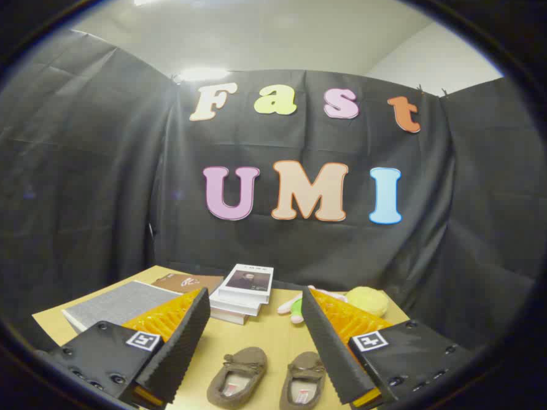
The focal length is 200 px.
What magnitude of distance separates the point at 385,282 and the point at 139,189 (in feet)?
4.718

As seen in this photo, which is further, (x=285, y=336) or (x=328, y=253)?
(x=328, y=253)

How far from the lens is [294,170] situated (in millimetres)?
963

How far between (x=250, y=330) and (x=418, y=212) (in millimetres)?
993

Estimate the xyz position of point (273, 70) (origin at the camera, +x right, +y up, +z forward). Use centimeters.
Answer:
(1.4, 95.5, 98.1)

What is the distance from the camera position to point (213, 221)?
1018 mm

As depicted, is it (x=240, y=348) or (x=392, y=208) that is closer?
(x=240, y=348)

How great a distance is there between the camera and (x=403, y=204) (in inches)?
34.83

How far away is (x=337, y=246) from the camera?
927mm

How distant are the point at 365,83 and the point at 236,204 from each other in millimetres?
1134

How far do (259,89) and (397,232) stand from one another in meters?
1.168

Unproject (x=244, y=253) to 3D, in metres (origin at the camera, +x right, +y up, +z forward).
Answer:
(-0.150, -0.283, 0.997)

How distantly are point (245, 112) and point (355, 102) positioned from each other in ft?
2.035

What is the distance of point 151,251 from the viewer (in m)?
1.024

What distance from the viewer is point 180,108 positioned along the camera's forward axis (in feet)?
3.415

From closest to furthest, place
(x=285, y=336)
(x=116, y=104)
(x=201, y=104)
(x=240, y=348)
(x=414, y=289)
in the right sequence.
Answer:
(x=240, y=348), (x=285, y=336), (x=116, y=104), (x=414, y=289), (x=201, y=104)

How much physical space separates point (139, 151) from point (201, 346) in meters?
1.068

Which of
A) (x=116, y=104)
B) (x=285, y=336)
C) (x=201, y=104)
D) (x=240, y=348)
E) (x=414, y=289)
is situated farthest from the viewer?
(x=201, y=104)

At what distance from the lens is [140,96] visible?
0.796 metres

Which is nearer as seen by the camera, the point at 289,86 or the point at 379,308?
the point at 379,308

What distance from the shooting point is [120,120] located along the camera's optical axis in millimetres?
718

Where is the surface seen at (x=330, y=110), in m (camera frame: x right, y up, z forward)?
(0.310, 0.582, 0.937)

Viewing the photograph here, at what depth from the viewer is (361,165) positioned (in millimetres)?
920
